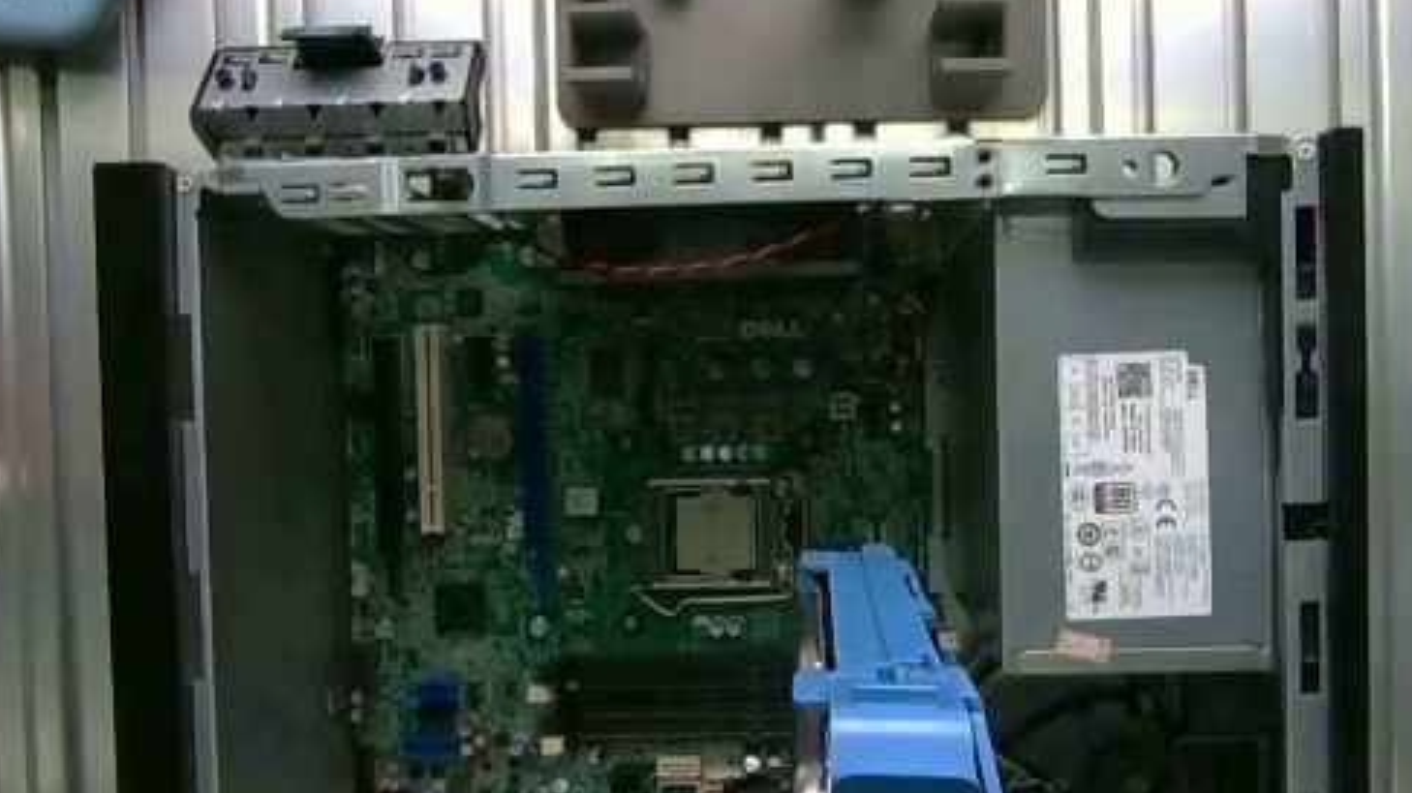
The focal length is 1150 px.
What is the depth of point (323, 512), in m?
0.469
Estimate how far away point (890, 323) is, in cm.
47.9
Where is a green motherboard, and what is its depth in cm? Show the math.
Pixel: (597, 463)
Endpoints: (352, 528), (927, 516)
Span in pixels = sqrt((927 - 352)^2 + (528 - 516)^2) = 575 px
True span: about 24.4 cm
Distance from the camera = focal length * true span / span in pixels = 1150 * 24.4 / 575 = 48.8 cm
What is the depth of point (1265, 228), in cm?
32.7
